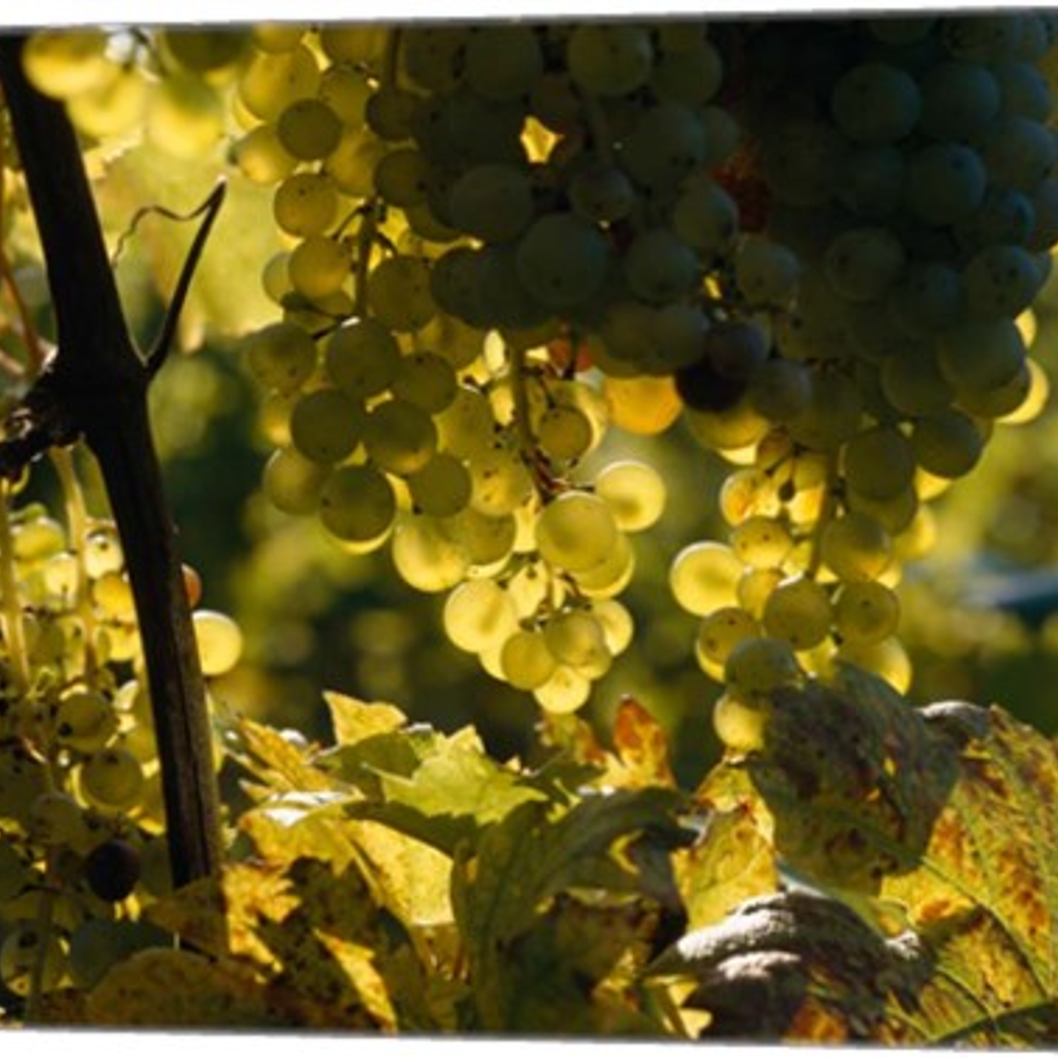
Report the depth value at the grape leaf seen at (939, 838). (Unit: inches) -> 28.6 in.
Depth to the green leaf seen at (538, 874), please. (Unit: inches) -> 27.3 in.
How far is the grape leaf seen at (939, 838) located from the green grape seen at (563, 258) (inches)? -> 5.2 in.
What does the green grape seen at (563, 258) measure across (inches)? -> 0.6 in.
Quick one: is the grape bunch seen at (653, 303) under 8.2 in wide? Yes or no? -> Yes.
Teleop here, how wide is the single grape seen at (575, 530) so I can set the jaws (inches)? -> 0.6 in.
